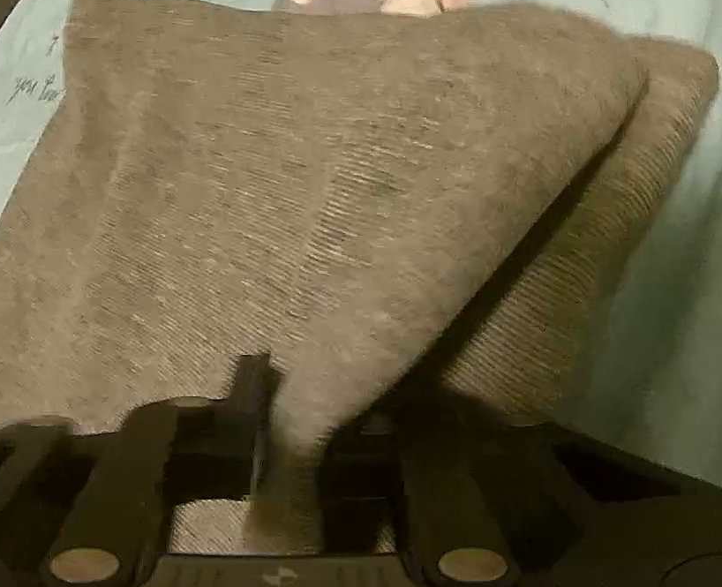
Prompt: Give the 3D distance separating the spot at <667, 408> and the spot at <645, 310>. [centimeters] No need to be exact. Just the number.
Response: 2

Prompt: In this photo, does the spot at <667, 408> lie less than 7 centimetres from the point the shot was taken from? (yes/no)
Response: No

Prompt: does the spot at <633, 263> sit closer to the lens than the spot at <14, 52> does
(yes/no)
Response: Yes

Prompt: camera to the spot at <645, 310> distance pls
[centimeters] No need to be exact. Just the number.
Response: 13

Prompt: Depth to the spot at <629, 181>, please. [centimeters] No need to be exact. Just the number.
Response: 11

